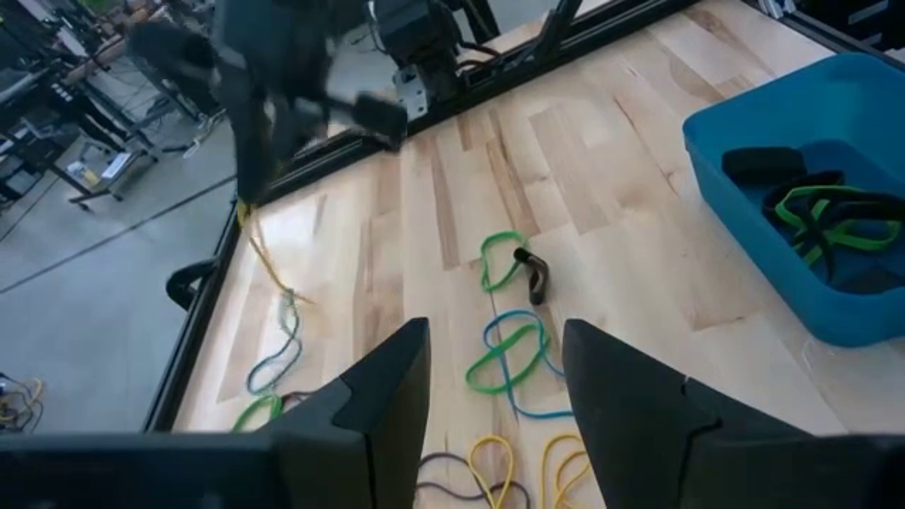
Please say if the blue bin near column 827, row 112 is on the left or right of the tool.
Right.
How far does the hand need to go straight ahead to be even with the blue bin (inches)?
10.6in.
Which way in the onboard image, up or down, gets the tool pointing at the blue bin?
Up.
